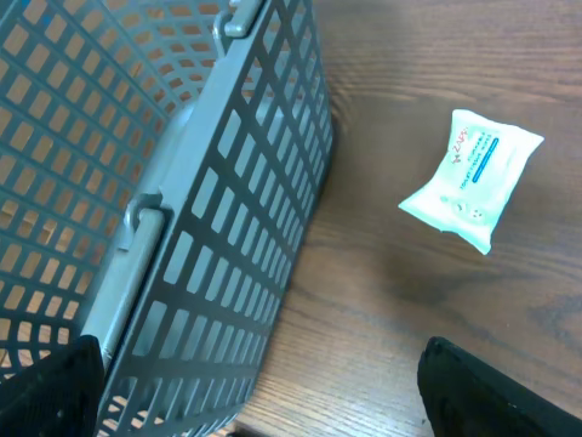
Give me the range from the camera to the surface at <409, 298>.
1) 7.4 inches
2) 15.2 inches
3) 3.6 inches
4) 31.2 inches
2
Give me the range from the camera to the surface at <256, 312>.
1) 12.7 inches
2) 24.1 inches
1
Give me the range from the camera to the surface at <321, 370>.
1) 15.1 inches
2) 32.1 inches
1
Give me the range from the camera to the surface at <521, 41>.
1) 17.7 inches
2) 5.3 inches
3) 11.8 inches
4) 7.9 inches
1
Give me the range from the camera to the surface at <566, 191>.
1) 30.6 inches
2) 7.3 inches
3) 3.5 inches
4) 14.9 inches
4
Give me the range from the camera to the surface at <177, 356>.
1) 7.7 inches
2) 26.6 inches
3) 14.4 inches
1
